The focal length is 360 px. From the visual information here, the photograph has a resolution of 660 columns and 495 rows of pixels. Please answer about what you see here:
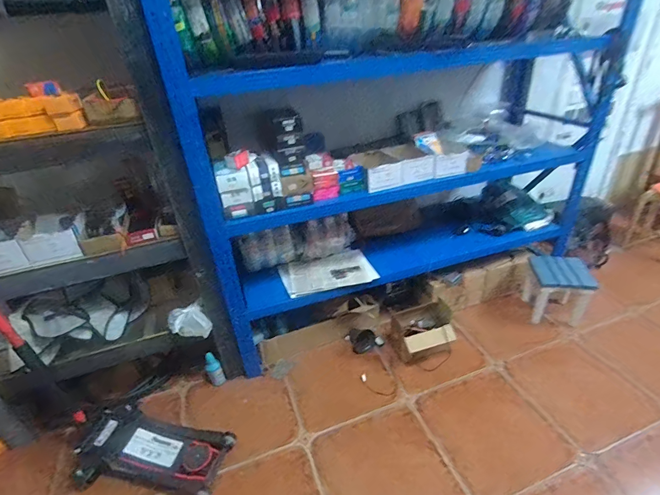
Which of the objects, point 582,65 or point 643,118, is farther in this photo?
point 643,118

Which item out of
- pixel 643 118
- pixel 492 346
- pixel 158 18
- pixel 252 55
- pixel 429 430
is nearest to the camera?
pixel 158 18

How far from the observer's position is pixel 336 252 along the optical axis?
71.27 inches

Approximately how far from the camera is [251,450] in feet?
4.763

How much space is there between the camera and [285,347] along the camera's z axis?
1.804 m

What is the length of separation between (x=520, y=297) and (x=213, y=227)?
5.471ft

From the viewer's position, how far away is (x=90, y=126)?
1.139 meters

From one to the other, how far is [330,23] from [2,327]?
155.6cm

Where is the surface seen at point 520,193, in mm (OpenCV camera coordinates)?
(1066, -301, 2010)

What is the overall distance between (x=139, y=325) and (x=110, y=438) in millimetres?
449

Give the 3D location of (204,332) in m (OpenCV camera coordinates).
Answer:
(-0.531, 0.362, 1.525)

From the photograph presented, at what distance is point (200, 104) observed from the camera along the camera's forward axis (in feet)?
5.150

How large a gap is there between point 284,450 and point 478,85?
1906 millimetres

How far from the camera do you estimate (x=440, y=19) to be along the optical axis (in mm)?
1432

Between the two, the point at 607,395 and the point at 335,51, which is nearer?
the point at 335,51

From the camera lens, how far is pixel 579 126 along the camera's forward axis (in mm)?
1905

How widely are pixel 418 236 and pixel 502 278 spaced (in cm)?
52.5

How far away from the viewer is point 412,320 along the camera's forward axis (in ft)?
5.752

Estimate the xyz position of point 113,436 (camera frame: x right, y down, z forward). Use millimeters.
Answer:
(-862, 751, 1429)

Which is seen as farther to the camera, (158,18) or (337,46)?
(337,46)

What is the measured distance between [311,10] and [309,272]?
106.6 centimetres

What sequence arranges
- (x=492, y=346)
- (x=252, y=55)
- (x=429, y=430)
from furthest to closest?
1. (x=492, y=346)
2. (x=429, y=430)
3. (x=252, y=55)

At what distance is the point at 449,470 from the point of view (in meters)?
1.338
